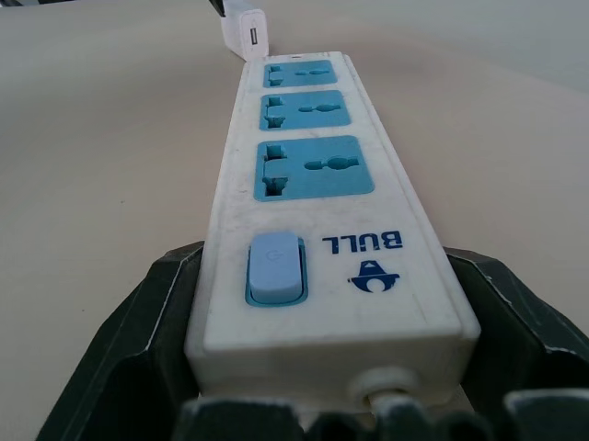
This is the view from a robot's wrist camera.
Operator: Is the power strip at 317,210 more distant from the camera than 20 cm?
1: Yes
2: No
Robot: 2
Operator: distance from camera to the point at 334,208?
1: 4.7 cm
2: 9.0 cm
Robot: 2
Operator: How far away from the viewer does the point at 386,168 sit?
1: 5.6 cm
2: 10.4 cm
Robot: 2
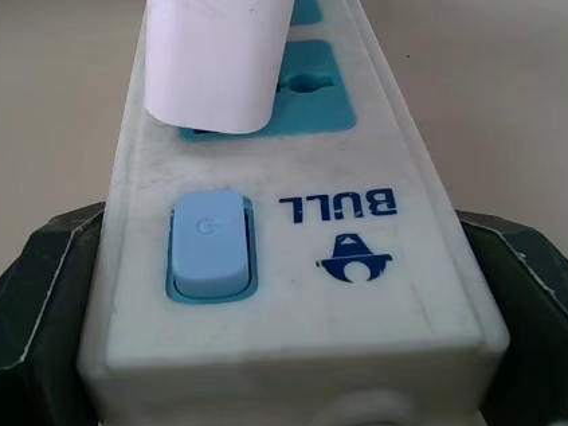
Operator: Is the switch at 207,243 more distant from the camera than 11 cm?
1: No
2: Yes
Robot: 1
Operator: distance from camera to the point at 525,331?
1: 4.6 cm
2: 7.2 cm
Robot: 2
Operator: How far away from the viewer does the point at 459,290 sit?
1: 11.9 cm
2: 7.4 cm
Robot: 2
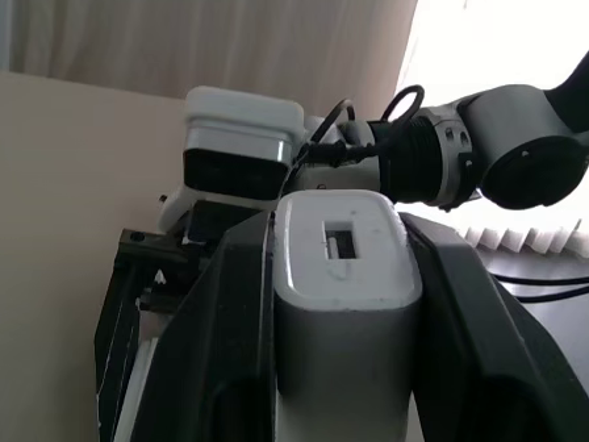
Operator: Is the point at 242,236 more distant from the camera than 4 cm?
1: Yes
2: No
Robot: 1
Operator: distance from camera to the point at 460,265?
1: 7.6 cm
2: 21.6 cm
3: 12.8 cm
4: 36.5 cm
Robot: 1
Operator: How far away from the viewer does the white charger at 342,315 sit?
1: 7.2 cm
2: 11.6 cm
3: 30.0 cm
4: 18.7 cm
Robot: 1
